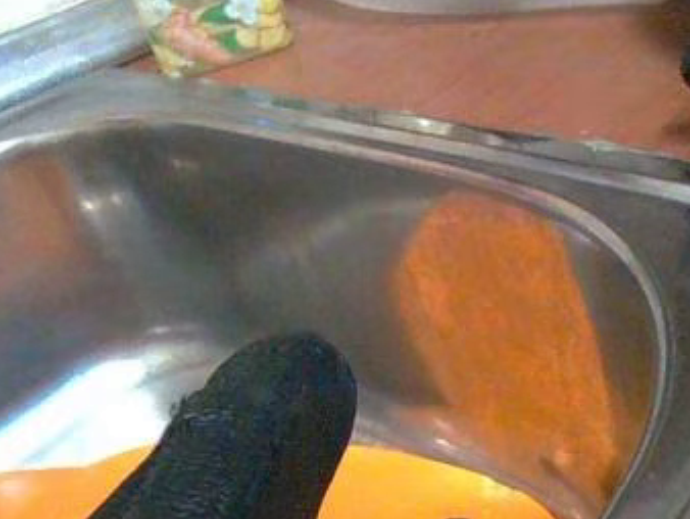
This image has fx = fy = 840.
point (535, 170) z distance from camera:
10.8 inches
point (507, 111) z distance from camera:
13.1 inches
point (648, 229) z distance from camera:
9.1 inches
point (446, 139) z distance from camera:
12.3 inches
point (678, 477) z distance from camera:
6.1 inches
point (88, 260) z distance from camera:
17.3 inches
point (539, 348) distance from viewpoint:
11.2 inches
